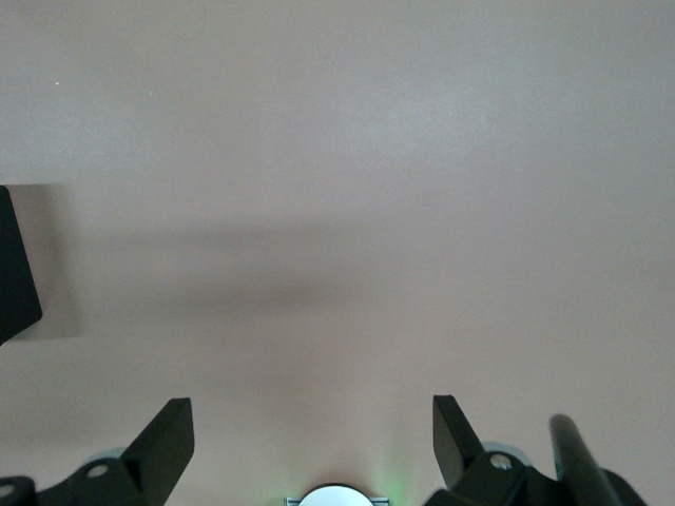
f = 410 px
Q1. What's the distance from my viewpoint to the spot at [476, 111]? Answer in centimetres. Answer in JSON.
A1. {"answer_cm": 58}

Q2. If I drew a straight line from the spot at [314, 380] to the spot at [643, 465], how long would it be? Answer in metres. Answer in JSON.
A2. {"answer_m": 0.58}

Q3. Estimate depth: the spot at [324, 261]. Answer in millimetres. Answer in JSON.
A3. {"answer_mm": 639}

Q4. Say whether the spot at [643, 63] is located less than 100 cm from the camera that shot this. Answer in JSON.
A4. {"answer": true}

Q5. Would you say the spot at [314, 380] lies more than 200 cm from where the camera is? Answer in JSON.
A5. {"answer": false}

